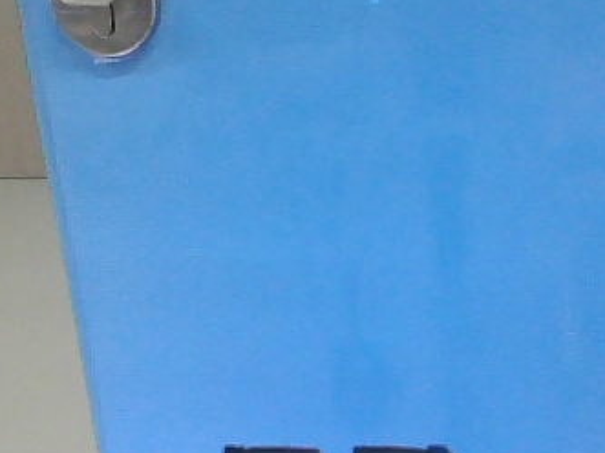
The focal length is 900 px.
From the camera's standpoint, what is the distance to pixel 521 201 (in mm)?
443

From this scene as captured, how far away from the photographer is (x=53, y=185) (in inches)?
19.00

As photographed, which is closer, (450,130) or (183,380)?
(450,130)

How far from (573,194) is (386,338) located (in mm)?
124

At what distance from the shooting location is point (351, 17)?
0.424 m

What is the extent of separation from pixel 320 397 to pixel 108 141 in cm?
18.1

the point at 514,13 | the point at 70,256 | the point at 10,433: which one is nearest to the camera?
the point at 514,13

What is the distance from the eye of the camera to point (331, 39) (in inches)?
16.89

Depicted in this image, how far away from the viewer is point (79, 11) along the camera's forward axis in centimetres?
43.6

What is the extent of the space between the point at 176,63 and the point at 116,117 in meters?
0.044

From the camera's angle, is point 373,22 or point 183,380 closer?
point 373,22

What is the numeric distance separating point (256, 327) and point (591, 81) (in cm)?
21.4

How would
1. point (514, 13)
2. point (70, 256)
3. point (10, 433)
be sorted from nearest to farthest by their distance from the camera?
point (514, 13), point (70, 256), point (10, 433)

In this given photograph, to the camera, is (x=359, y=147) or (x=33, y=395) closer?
(x=359, y=147)

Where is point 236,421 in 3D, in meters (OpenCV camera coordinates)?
(-0.038, 0.113, 0.518)

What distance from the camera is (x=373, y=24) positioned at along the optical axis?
42.3cm

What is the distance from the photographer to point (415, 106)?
434 millimetres

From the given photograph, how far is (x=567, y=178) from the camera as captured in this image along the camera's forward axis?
0.435m

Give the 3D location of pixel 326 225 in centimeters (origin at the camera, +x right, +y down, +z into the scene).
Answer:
(1.2, 0.0, 46.3)

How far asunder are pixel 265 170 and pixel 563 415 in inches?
8.27

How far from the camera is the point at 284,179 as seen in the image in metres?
0.458

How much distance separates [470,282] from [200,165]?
152 millimetres

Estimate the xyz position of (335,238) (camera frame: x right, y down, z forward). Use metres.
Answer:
(0.017, 0.006, 0.465)
